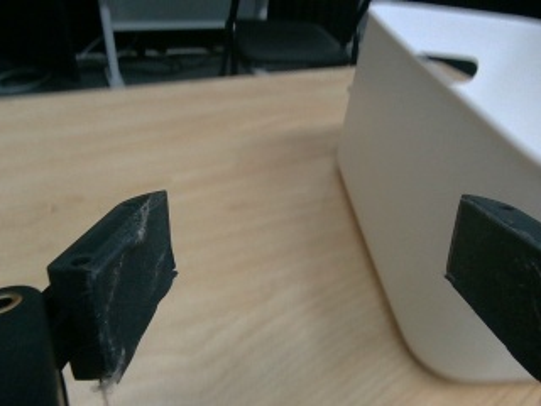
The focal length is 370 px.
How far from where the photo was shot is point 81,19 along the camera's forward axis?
1.754 meters

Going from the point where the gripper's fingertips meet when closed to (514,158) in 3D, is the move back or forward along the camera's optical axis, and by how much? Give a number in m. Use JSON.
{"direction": "forward", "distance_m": 0.021}

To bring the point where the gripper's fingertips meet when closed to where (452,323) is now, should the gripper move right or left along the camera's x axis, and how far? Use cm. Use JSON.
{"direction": "right", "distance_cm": 8.1}

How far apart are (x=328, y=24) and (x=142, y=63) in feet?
3.584

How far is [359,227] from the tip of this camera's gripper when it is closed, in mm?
206

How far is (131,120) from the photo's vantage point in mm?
399

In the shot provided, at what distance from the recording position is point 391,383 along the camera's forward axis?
0.211 metres

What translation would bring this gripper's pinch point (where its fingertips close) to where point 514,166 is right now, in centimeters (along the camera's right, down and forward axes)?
(7.8, -2.1, 1.9)

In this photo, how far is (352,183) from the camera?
0.316 m

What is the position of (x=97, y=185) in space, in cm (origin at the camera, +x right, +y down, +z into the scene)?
(-14.7, -1.5, 31.3)

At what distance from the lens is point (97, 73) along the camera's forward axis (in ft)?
6.046

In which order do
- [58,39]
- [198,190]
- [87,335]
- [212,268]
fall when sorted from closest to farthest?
[87,335] → [212,268] → [198,190] → [58,39]

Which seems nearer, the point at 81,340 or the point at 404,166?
the point at 81,340

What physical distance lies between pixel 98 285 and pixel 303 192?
10.98 inches

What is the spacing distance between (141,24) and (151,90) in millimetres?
1471

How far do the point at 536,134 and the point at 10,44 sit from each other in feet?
6.287

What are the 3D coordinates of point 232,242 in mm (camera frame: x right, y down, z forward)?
(-29, 30, 280)

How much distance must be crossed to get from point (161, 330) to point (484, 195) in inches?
7.39

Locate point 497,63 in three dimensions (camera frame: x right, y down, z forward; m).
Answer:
(0.219, -0.134, 0.347)

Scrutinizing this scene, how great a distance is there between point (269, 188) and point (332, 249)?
3.35 inches

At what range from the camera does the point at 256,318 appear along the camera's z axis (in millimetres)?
234

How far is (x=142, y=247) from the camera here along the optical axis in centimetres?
8.4

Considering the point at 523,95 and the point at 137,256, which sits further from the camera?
the point at 523,95

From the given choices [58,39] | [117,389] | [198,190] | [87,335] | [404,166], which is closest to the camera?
[87,335]

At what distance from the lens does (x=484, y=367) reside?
7.38 inches

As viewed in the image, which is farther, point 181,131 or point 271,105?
point 271,105

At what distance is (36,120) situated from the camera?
379mm
